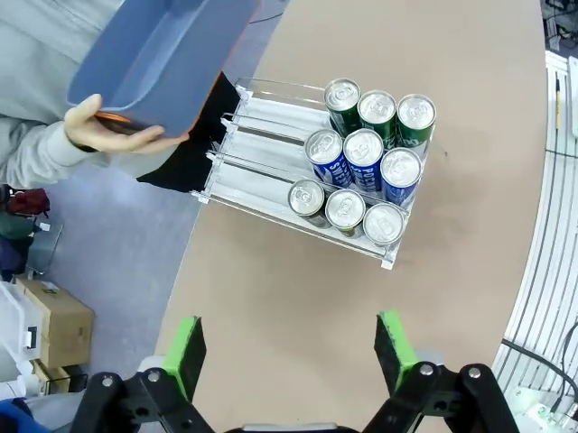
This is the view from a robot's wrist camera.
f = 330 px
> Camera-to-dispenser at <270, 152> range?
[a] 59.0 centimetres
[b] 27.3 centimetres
[a] 59.0 centimetres
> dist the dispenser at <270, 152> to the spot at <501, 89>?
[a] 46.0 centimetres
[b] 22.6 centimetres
[a] 46.0 centimetres
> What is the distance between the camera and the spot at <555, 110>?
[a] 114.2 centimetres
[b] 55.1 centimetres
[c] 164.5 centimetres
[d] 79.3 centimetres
[b] 55.1 centimetres
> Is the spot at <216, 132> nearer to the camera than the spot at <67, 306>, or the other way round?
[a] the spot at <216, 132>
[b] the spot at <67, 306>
[a] the spot at <216, 132>
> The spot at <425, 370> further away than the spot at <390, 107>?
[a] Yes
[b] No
[b] No
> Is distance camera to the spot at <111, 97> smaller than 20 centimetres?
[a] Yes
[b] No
[b] No
